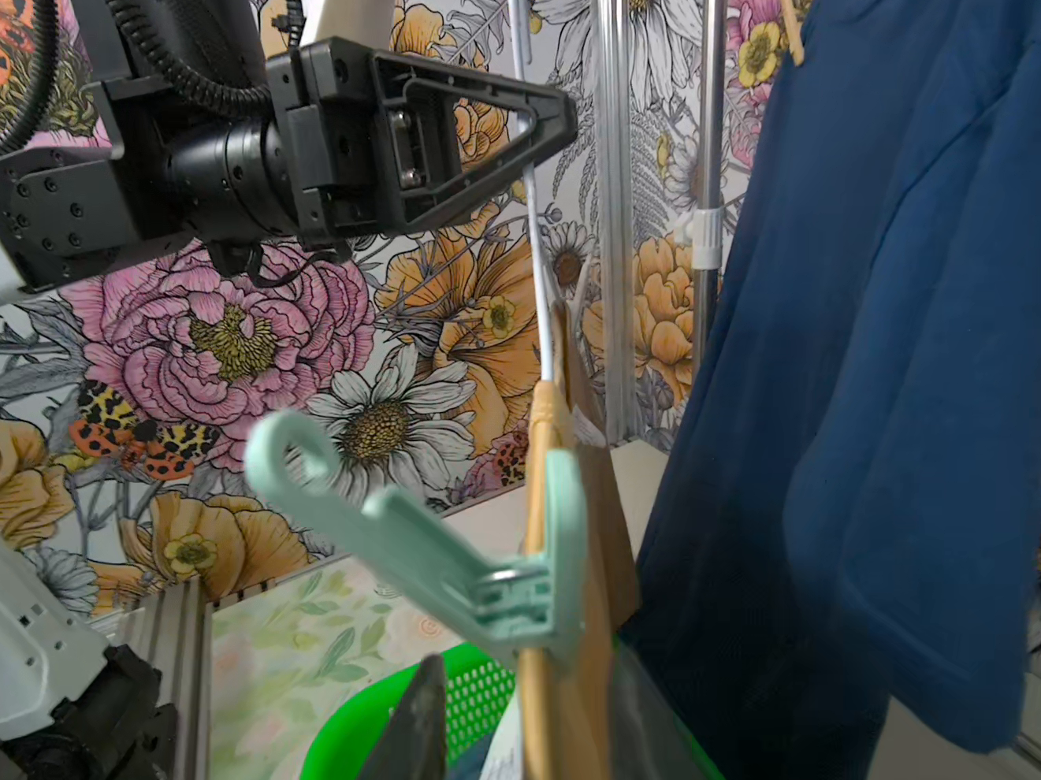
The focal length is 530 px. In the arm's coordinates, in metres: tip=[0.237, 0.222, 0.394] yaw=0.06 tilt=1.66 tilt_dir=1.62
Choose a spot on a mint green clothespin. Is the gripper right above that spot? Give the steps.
Mint green clothespin: at (511, 601)
Going straight down, the gripper lands at: (530, 674)
Gap right in the image ≈ -0.002 m
Gap up in the image ≈ 0.002 m
Image right, in the arm's axes = (cos(yaw), sin(yaw)) = (cos(0.06), sin(0.06)) = (0.998, 0.060)
Image up, in the arm's axes = (-sin(yaw), cos(yaw)) = (-0.060, 0.998)
Move = gap right × image right + gap up × image up = -0.002 × (0.998, 0.060) + 0.002 × (-0.060, 0.998) = (-0.002, 0.002) m
New position = tip + move = (0.237, 0.222) + (-0.002, 0.002) = (0.235, 0.224) m
Length of the move = √((-0.002)² + 0.002²) = 0.003 m
Lined up (within 0.02 m)? 0.003 < 0.02, so yes
